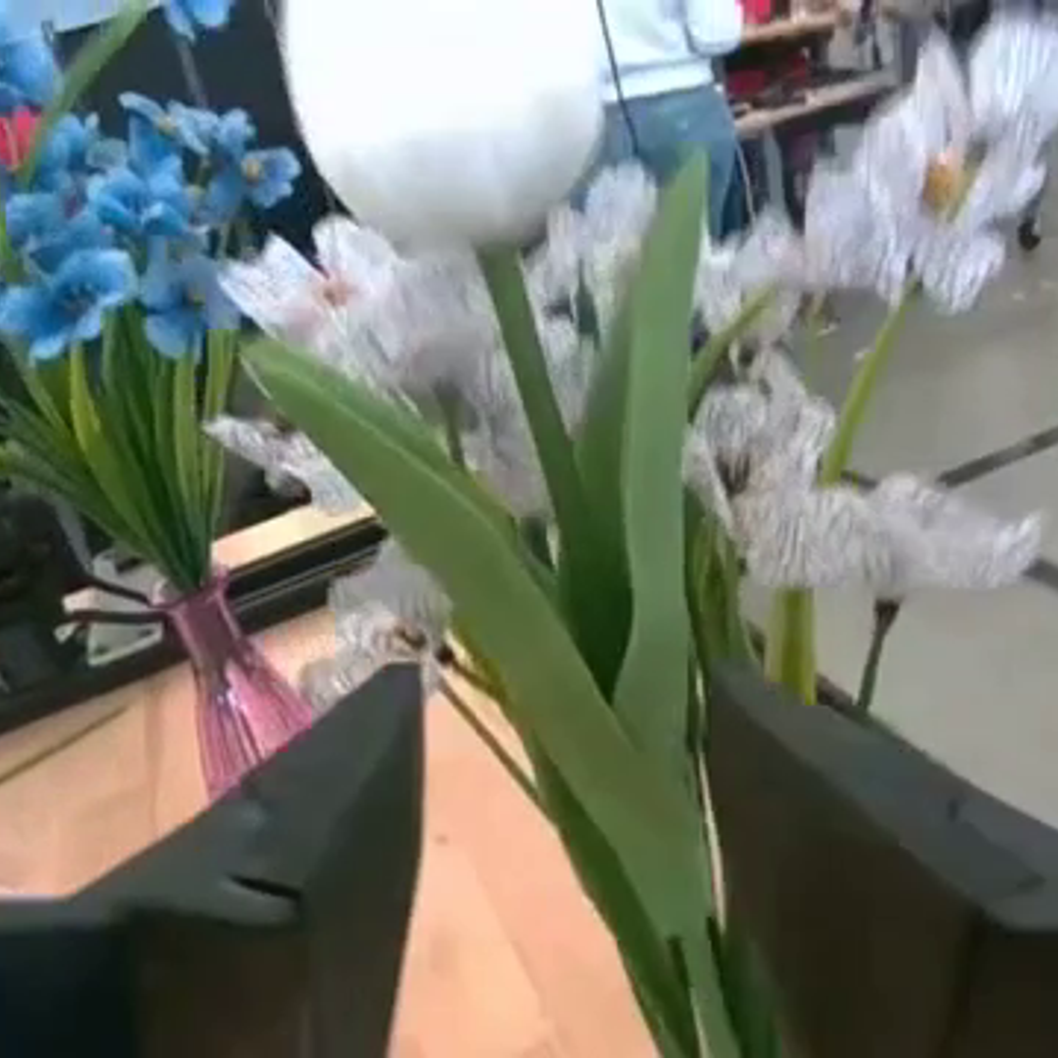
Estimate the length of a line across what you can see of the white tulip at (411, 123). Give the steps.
Real size ~ 3.1 cm
Edge pixels: (301, 123), (601, 123)
Size in pixels = 601 - 301 = 300 px
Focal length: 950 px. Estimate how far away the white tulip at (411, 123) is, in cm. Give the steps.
Depth = focal length * real size / size in pixels = 950 * 3.1 / 300 = 9.8 cm
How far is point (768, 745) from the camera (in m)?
0.085
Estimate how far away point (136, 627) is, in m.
0.645
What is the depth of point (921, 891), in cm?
6.3
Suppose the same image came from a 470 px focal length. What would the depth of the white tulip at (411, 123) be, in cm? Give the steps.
Depth = focal length * real size / size in pixels = 470 * 3.1 / 300 = 4.9 cm
